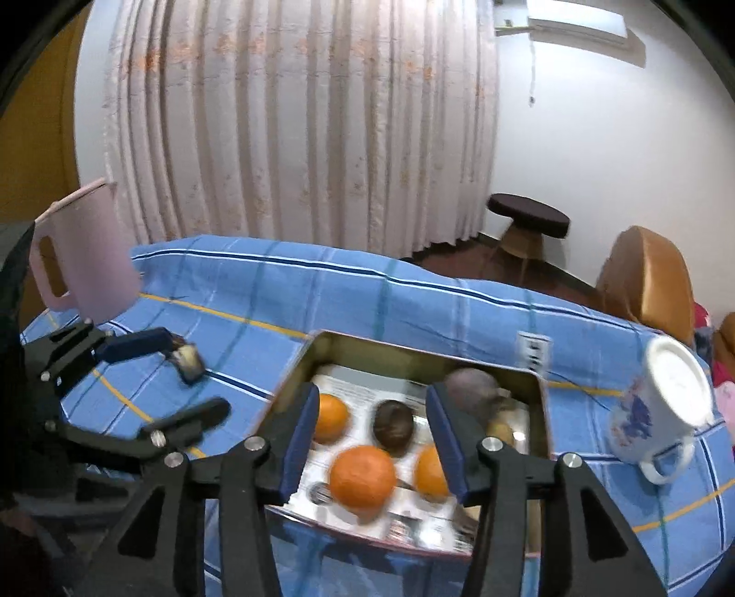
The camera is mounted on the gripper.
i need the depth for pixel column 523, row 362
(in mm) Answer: 231 mm.
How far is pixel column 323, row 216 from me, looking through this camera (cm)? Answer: 126.2 cm.
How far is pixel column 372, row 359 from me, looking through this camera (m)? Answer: 0.240 m.
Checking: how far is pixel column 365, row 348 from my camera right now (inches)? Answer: 9.2 in.
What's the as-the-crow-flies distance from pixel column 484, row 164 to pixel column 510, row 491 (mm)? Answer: 2335 mm.
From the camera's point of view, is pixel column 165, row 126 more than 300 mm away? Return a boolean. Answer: True
